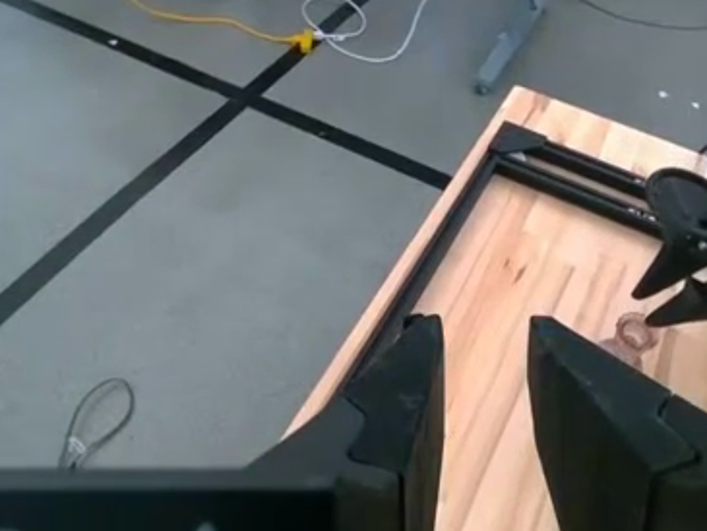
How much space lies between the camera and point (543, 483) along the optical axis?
54.1cm

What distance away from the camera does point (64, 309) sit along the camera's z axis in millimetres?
1649

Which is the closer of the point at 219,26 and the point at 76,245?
the point at 76,245

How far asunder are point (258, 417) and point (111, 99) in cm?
125.2

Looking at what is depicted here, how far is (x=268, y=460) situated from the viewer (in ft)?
0.207

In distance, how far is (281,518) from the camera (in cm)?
3.7

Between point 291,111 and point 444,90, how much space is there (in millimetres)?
554

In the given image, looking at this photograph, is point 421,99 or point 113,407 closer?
point 113,407

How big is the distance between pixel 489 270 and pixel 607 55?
213.1 cm

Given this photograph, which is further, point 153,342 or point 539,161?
point 153,342

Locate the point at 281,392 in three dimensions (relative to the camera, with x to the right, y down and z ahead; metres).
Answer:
(-0.161, 0.294, 1.508)

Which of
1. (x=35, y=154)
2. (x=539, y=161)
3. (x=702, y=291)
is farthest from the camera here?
(x=35, y=154)

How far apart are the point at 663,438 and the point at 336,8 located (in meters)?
2.709

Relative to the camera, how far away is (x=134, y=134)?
6.715ft

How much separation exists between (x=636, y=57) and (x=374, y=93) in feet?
3.702

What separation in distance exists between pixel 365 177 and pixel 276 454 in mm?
1907

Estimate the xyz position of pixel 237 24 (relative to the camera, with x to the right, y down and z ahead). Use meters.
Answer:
(-0.440, -0.931, 2.450)

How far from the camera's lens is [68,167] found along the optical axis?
1948mm

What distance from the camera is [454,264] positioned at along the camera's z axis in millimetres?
689

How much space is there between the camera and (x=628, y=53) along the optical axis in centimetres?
243.3

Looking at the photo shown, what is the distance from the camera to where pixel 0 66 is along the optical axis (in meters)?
2.223

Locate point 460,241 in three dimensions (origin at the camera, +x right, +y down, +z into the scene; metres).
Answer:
(0.123, -0.028, 0.709)

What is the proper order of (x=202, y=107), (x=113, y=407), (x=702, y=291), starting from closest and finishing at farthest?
(x=702, y=291)
(x=113, y=407)
(x=202, y=107)
